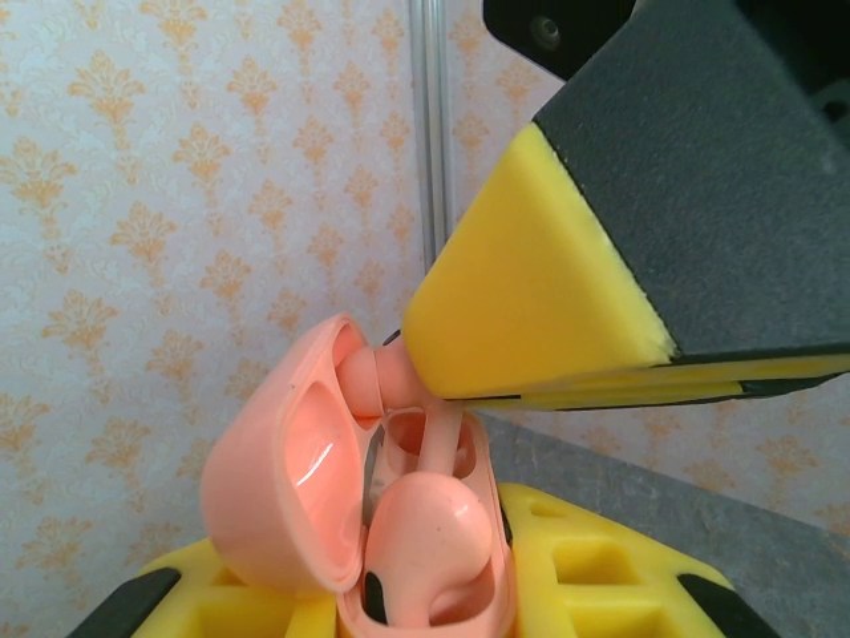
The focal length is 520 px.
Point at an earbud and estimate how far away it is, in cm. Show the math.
Position in the image: (429, 544)
Endpoints: (366, 542), (487, 561)
Span in the image = √((487 − 366)² + (561 − 542)²) = 122 px
Physical span ≈ 1.7 cm
Depth = focal length × physical span ÷ span in the image = 520 × 1.7 ÷ 122 = 7.2 cm
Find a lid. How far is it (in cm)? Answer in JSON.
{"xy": [282, 481], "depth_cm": 6.2}
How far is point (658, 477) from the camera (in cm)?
63.7
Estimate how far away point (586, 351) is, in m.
0.063
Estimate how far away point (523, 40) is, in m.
0.131
